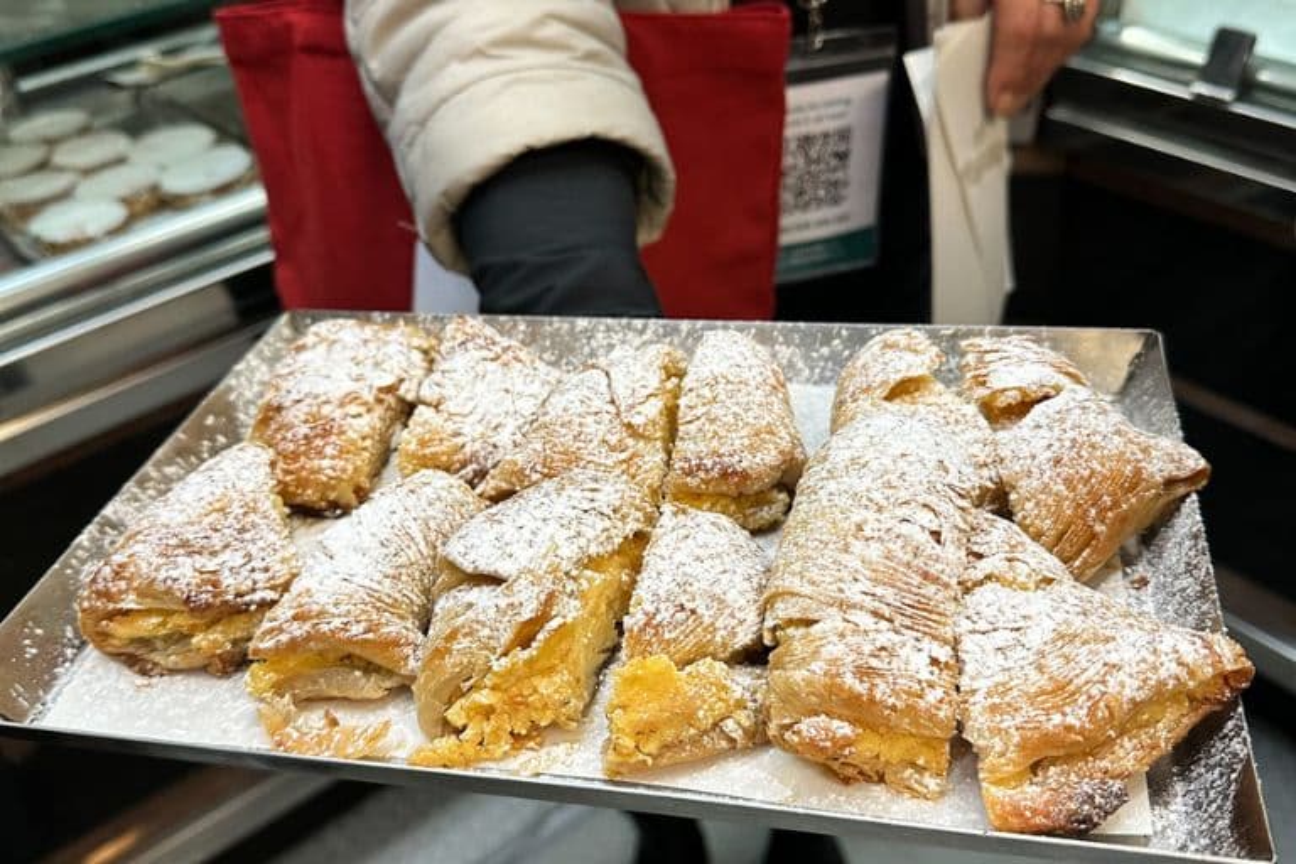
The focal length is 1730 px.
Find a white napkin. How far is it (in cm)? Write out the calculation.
Pixel: (962, 178)
Endpoints: (952, 26), (976, 323)
Apparent size = √((976 - 952)² + (323 - 26)²) = 298 px
Real size ≈ 14.3 cm
Depth = focal length × real size / apparent size = 1730 × 14.3 / 298 = 83.0 cm
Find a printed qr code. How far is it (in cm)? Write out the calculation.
Pixel: (815, 171)
Endpoints: (795, 211), (836, 129)
Apparent size = √((836 - 795)² + (211 - 129)²) = 92 px
Real size ≈ 4.9 cm
Depth = focal length × real size / apparent size = 1730 × 4.9 / 92 = 92.1 cm
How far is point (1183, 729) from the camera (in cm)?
53.5
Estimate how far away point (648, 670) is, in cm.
55.8
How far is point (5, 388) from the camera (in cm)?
77.6
